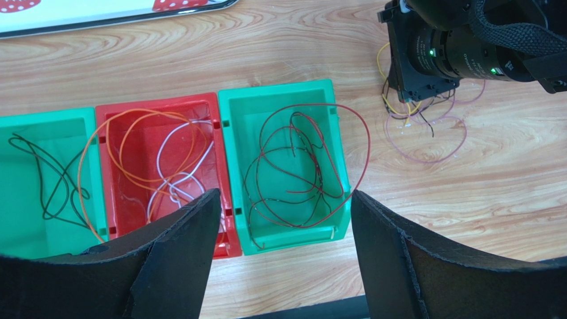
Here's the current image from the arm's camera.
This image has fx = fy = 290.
Along the viewing direction, how far away is the point at (511,169) (cm)? Reply in plain English.
Around 39.6 cm.
Any idea how far the point at (503,34) is from the point at (405,92) (cm)? Reply in plain English.
They're about 12.2 cm apart.
Determine whether the point at (358,242) is positioned at a distance of less than 9.2 cm from the camera. (Y/N)
N.
which is deeper the point at (351,25) or the point at (405,92)
Reply in plain English.
The point at (351,25) is the farther one.
How far is the point at (503,34) from where the picture was taken (cm)? Reply in plain English.
The camera is 16.7 cm from the point at (503,34).
Estimate how far from the lens the point at (168,198) is. Give it in cm. Reply in plain English.
Looks like 35.5 cm.
